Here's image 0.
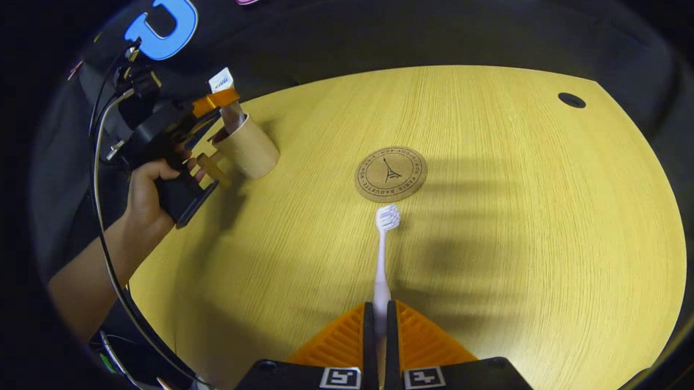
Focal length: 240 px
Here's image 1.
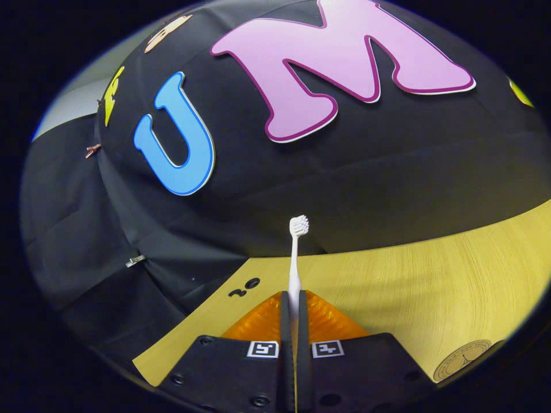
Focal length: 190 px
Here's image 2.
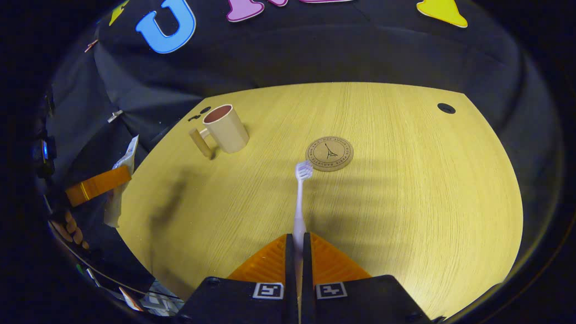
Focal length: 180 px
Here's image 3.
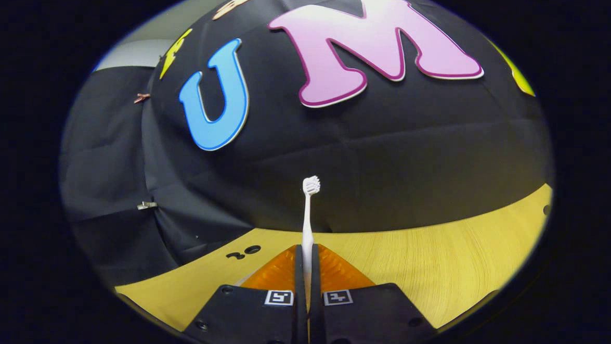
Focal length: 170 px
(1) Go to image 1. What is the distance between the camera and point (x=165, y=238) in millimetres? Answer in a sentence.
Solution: It's roughly 644 millimetres from the lens.
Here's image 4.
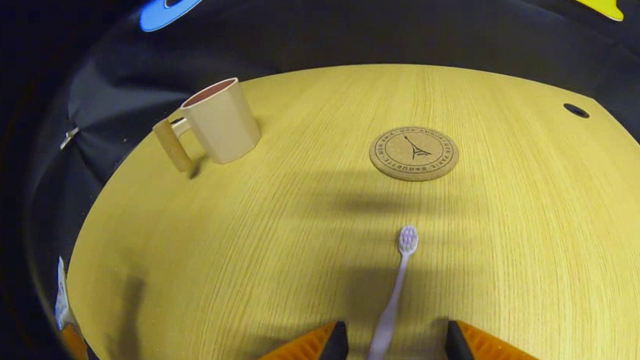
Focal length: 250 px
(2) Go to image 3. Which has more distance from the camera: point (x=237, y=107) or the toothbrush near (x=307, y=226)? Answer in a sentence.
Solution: That would be point (x=237, y=107).
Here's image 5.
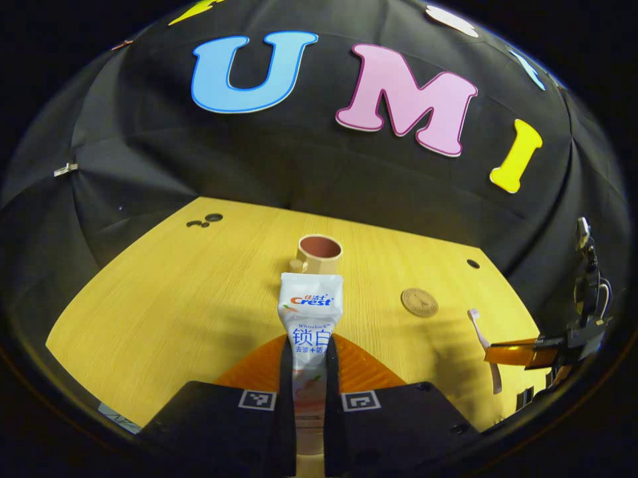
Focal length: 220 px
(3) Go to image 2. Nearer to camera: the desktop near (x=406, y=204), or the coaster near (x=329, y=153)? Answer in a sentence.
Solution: It looks like the desktop is nearer.
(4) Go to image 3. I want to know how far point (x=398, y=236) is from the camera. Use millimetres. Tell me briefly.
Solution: 304 millimetres, roughly.
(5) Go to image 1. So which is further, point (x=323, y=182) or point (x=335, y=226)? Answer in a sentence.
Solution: That would be point (x=335, y=226).
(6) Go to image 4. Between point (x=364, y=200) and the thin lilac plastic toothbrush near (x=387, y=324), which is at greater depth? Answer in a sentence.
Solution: I'd go with point (x=364, y=200).
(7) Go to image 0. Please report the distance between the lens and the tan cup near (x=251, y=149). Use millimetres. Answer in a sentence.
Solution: The camera is 346 millimetres from the tan cup near (x=251, y=149).
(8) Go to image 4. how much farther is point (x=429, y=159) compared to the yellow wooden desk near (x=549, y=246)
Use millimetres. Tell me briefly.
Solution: By about 102 millimetres.
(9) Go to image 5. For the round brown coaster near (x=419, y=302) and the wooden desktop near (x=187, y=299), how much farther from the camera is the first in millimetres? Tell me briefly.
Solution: Around 89 millimetres deeper.
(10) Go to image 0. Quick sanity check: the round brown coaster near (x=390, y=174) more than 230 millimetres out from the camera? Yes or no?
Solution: Yes.
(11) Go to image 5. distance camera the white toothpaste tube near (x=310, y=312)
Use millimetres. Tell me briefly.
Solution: About 132 millimetres.
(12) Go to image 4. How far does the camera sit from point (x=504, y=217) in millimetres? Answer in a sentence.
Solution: It's about 169 millimetres away.
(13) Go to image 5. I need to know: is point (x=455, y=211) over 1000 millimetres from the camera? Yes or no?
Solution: No.
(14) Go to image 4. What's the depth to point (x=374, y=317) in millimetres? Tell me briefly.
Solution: Somewhere near 141 millimetres.
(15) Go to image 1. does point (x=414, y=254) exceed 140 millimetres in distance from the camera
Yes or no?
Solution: Yes.
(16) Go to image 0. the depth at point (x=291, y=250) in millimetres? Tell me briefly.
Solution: 286 millimetres, roughly.
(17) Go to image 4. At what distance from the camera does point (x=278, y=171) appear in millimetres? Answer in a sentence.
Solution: Point (x=278, y=171) sits about 280 millimetres away.
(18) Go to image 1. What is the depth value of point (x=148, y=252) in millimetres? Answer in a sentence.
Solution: Its depth is about 688 millimetres.
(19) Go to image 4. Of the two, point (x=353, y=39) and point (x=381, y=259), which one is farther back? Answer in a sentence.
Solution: Point (x=353, y=39) is the more distant one.
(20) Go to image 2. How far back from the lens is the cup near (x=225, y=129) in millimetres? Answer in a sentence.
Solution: It's roughly 363 millimetres from the lens.
